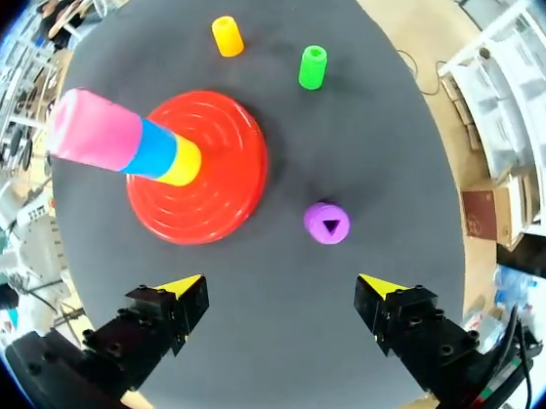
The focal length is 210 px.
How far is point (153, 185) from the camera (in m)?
0.185
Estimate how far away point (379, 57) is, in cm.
20.4
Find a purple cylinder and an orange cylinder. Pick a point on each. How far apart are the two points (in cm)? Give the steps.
Purple cylinder: pixel (326, 222), depth: about 17.2 cm
Orange cylinder: pixel (227, 34), depth: about 16.8 cm
Difference across the image: about 23.5 cm
Depth difference = 17.2 - 16.8 = 0.4 cm
Total distance = sqrt(difference across the image^2 + depth difference^2) = sqrt(23.5^2 + 0.4^2) = 23.5 cm
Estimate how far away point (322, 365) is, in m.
0.220
